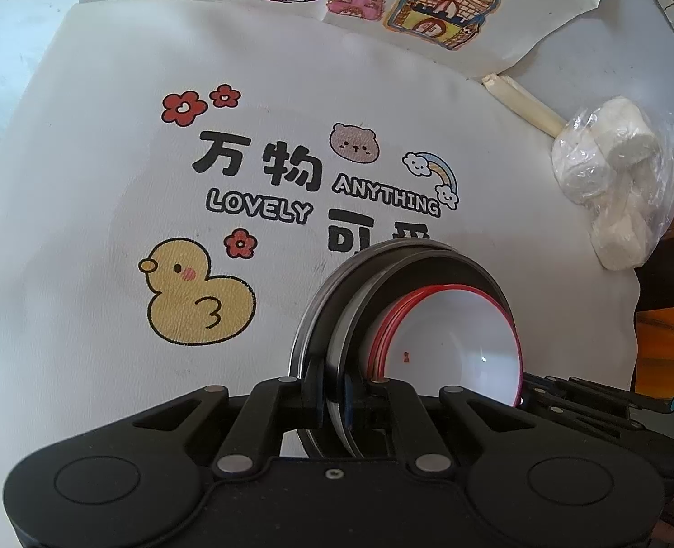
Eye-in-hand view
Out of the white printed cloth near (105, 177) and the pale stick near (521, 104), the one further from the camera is the pale stick.
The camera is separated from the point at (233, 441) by 6.5 cm.
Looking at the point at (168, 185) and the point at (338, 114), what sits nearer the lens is the point at (168, 185).
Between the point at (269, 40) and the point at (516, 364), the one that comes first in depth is the point at (516, 364).
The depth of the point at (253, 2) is 22.1 cm.
